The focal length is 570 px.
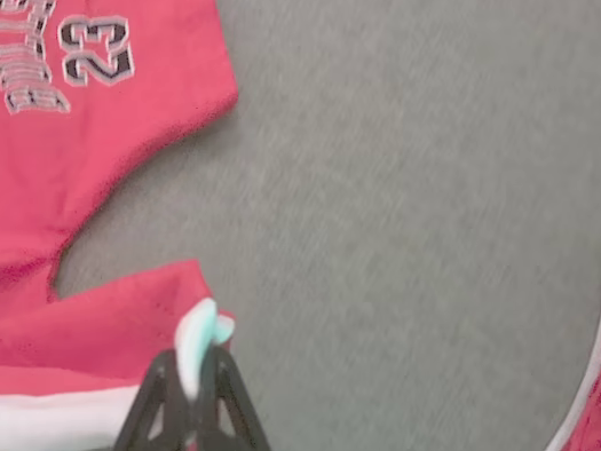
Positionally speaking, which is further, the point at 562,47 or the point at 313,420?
the point at 562,47

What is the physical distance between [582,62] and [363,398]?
0.198m

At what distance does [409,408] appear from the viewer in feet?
0.740

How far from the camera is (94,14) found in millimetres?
262

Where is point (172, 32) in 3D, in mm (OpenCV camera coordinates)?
(-57, -84, 258)

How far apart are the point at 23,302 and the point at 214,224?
8.4 cm

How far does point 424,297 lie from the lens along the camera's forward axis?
0.243 meters

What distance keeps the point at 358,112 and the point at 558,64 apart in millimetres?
104

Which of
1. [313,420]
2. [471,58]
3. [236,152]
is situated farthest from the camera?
[471,58]

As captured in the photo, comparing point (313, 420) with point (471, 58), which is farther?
point (471, 58)

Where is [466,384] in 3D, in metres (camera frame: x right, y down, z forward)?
(0.065, 0.063, 0.233)

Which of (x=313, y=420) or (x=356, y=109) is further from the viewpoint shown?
(x=356, y=109)

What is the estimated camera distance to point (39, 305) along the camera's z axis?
202 millimetres

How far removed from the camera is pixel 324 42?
11.18 inches

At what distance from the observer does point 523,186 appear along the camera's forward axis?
0.895 feet

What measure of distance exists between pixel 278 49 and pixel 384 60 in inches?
1.91

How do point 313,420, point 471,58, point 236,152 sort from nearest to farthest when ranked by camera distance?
point 313,420
point 236,152
point 471,58

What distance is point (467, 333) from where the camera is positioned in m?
0.241

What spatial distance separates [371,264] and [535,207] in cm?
7.8

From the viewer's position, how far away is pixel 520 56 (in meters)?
0.304

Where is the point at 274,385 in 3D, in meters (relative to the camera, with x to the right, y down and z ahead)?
(-0.010, 0.062, 0.218)

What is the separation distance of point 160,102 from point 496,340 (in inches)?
6.62

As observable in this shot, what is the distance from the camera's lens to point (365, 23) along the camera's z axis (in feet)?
0.964
